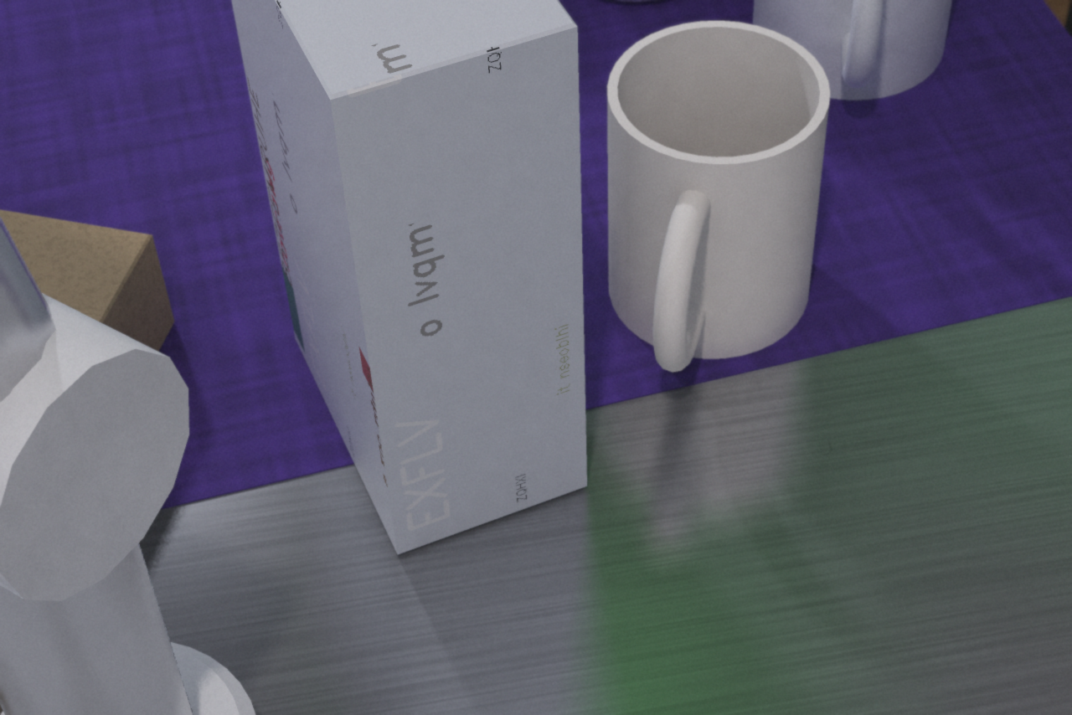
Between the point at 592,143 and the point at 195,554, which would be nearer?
the point at 195,554

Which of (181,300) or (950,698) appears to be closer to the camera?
(950,698)

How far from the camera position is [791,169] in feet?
1.804

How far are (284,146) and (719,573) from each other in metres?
0.175

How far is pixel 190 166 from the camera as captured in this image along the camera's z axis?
0.672 m

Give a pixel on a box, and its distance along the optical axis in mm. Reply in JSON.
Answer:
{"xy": [431, 242], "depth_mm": 469}

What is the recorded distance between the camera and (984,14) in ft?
2.345

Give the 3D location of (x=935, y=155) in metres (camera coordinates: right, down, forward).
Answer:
(0.141, -0.071, 0.663)

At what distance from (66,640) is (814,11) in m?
0.373

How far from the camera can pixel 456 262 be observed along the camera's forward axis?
47.7 centimetres

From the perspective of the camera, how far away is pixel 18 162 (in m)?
0.676

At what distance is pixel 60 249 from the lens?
0.586 metres

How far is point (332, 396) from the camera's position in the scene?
57.3 cm

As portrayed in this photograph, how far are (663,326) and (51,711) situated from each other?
20.8 cm

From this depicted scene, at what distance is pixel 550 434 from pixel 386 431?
0.054m

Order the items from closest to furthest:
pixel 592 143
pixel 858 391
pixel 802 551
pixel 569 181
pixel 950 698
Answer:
pixel 569 181, pixel 950 698, pixel 802 551, pixel 858 391, pixel 592 143

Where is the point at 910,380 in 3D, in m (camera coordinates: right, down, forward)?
(0.118, 0.007, 0.593)

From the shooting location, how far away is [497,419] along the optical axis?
1.731ft
